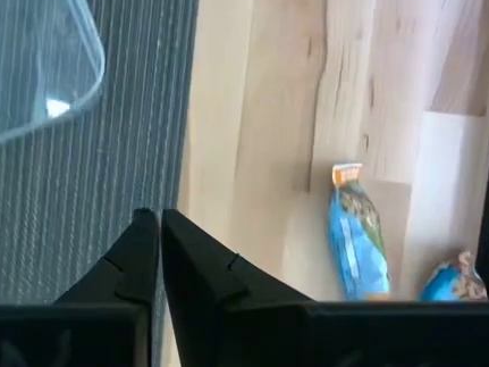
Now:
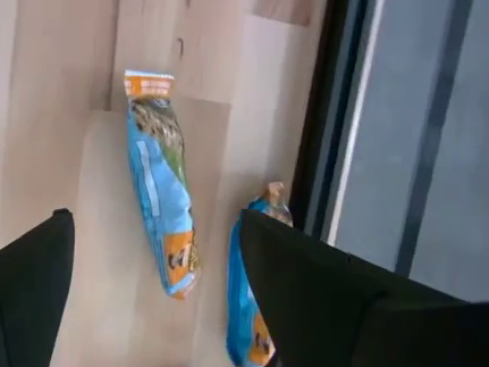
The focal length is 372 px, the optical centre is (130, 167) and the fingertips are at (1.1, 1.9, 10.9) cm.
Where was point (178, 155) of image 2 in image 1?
[376, 230]
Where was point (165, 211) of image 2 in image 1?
[364, 274]
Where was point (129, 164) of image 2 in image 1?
[328, 234]
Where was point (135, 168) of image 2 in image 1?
[335, 238]
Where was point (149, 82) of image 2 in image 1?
[346, 171]
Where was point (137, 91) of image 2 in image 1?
[339, 179]
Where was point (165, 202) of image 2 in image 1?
[364, 267]
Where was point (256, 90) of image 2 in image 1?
[436, 171]
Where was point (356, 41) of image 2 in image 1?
out of view
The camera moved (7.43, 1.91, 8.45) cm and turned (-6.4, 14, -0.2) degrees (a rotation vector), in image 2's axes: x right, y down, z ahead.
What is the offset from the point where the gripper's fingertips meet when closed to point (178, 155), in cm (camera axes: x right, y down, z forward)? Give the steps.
In image 1: (376, 230)
Lens distortion: small
With the camera's turn undone = (376, 230) rotated by (6.4, -14, 0.2) degrees = (259, 184)
Disparity in x = 259 - 178 = 81 px
Pixels from centre = 259 - 130 = 129 px
Depth = (focal length * move right - pixels from centre * move ahead) / disparity = (372 * 7.43 - 129 * 8.45) / 81 = (2763.96 - 1090.05) / 81 = 1673.91 / 81 = 20.7 cm
Right of the camera = (x - centre x) * depth / focal length = (178 - 130) * 20.7 / 372 = 2.7 cm
Down from the camera = (y - centre y) * depth / focal length = (155 - 167) * 20.7 / 372 = -0.7 cm
From the fingertips = (right, down, depth) - fingertips = (2.7, -0.7, 20.7) - (1.1, 1.9, 10.9) = (1.6, -2.6, 9.8) cm
Between the fingers? no
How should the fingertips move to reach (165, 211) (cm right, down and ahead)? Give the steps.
In image 1: (364, 274)
Lens distortion: small
With the camera's turn undone = (364, 274) rotated by (6.4, -14, 0.2) degrees = (248, 222)
Disparity in x = 248 - 165 = 83 px
Pixels from centre = 248 - 130 = 118 px
Depth = (focal length * move right - pixels from centre * move ahead) / disparity = (372 * 7.43 - 118 * 8.45) / 83 = (2763.96 - 997.1) / 83 = 1766.86 / 83 = 21.3 cm
Right of the camera = (x - centre x) * depth / focal length = (165 - 130) * 21.3 / 372 = 2.0 cm
Down from the camera = (y - centre y) * depth / focal length = (211 - 167) * 21.3 / 372 = 2.5 cm
From the fingertips = (right, down, depth) - fingertips = (2.0, 2.5, 21.3) - (1.1, 1.9, 10.9) = (0.9, 0.6, 10.4) cm
Between the fingers? no
